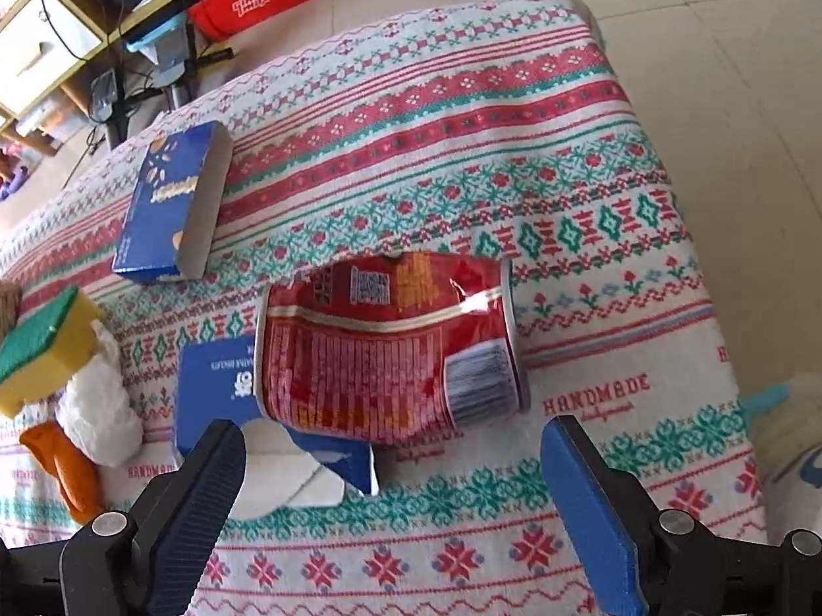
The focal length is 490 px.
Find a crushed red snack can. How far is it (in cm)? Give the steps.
Location: (394, 347)
Edges: (254, 367), (515, 331)
Size in the image = √((515 − 254)² + (367 − 331)²) = 263 px
Real size ≈ 7.6 cm
Depth = focal length × real size / size in the image = 490 × 7.6 / 263 = 14.2 cm
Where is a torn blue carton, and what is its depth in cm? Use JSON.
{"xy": [223, 393], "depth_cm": 19.4}
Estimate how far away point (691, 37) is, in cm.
55.6
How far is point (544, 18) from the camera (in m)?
0.24
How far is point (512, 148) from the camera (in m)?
0.21
